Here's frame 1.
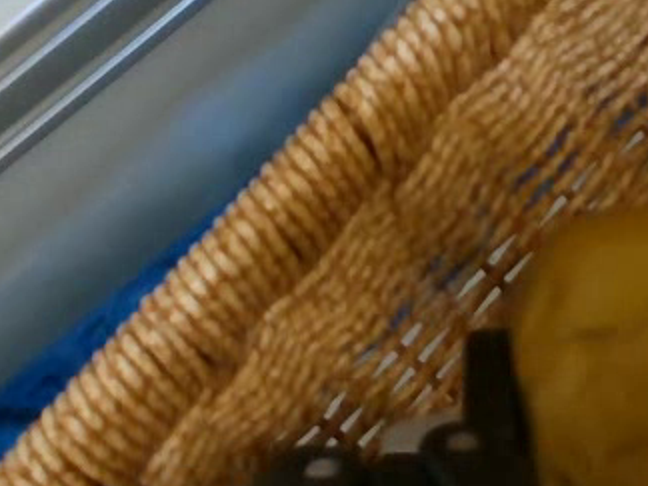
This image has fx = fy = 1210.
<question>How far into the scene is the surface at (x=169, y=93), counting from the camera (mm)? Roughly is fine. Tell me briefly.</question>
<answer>Close to 399 mm.</answer>
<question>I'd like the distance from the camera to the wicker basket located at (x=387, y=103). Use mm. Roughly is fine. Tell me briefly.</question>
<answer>It's roughly 181 mm from the lens.</answer>
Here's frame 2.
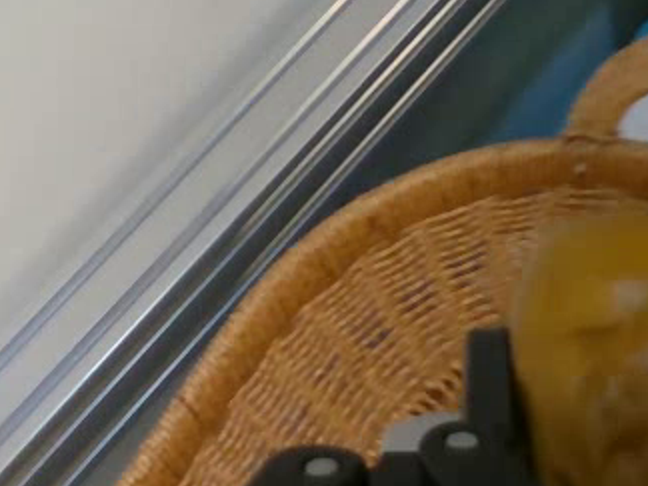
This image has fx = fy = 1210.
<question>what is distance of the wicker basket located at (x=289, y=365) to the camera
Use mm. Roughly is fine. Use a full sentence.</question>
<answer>The camera is 467 mm from the wicker basket located at (x=289, y=365).</answer>
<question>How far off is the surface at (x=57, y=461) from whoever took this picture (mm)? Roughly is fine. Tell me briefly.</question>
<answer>Somewhere near 593 mm.</answer>
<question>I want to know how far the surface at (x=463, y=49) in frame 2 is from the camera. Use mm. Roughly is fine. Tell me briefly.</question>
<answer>It's roughly 661 mm from the lens.</answer>
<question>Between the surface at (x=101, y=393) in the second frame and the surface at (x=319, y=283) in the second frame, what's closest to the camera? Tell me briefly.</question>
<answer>Closer: the surface at (x=319, y=283) in the second frame</answer>
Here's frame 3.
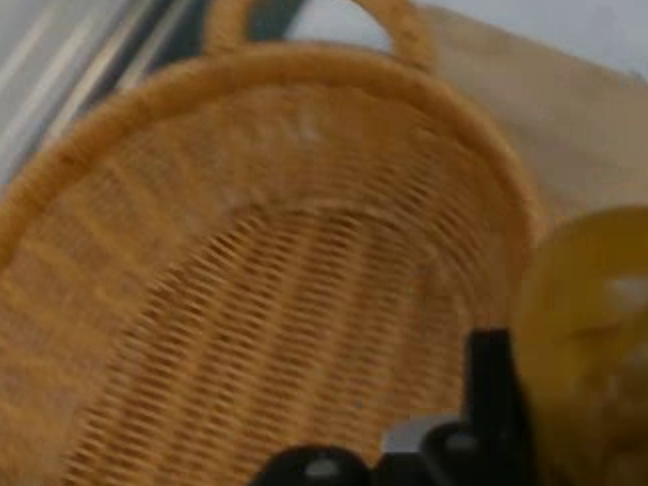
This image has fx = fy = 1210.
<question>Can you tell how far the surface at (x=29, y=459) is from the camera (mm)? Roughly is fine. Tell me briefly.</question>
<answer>I'd estimate 547 mm.</answer>
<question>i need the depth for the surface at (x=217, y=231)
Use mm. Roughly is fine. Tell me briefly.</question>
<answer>Looks like 583 mm.</answer>
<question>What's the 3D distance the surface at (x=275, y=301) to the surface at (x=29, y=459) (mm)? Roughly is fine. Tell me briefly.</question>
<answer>Roughly 125 mm in a straight line.</answer>
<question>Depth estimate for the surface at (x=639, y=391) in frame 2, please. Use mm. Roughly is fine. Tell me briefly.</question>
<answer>Close to 152 mm.</answer>
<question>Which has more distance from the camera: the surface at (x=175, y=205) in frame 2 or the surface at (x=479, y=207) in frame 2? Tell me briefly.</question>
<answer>The surface at (x=175, y=205) in frame 2 is farther.</answer>
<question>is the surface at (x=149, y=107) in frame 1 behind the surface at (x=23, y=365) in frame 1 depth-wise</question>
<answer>Nope.</answer>
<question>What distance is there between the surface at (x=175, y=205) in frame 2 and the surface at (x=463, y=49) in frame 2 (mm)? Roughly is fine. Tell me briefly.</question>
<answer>They're about 181 mm apart.</answer>
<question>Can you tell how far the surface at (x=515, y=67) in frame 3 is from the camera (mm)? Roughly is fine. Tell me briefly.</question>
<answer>Around 579 mm.</answer>
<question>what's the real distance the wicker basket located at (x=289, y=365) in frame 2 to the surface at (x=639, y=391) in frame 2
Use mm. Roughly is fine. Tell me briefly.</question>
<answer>approx 321 mm</answer>
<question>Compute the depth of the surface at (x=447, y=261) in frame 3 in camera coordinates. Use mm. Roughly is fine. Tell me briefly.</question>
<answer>Its depth is about 531 mm.</answer>
